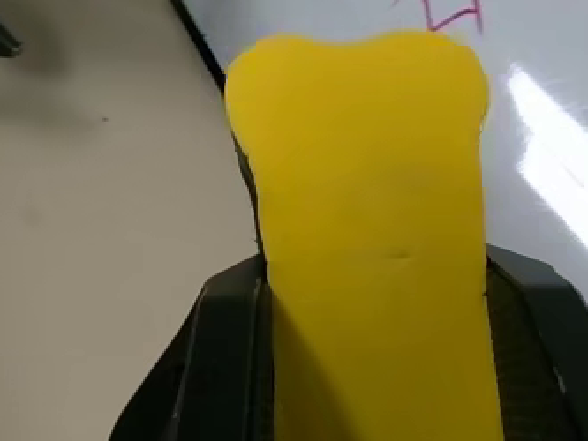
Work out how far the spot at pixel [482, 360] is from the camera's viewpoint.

~3.4 in

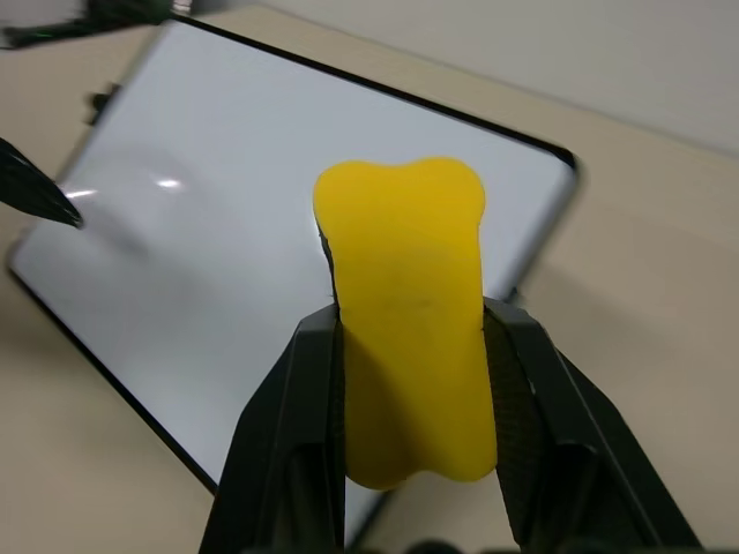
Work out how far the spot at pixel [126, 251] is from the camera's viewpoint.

~10.0 in

